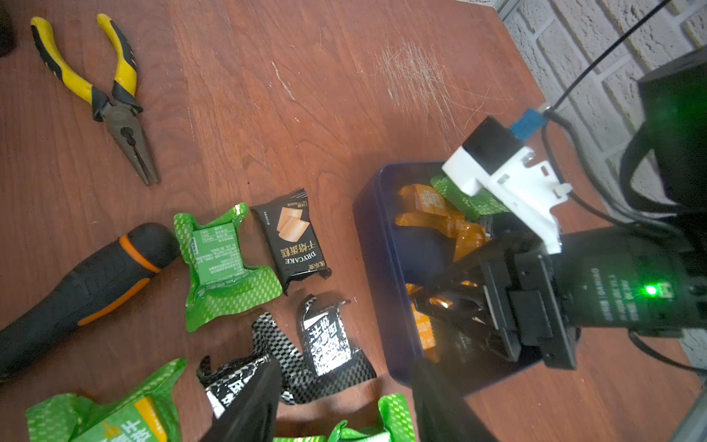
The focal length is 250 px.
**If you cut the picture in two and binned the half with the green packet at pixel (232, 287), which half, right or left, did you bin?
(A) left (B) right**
A

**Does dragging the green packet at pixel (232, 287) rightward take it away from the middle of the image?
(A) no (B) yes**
A

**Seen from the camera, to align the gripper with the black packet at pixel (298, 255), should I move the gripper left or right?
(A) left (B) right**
A

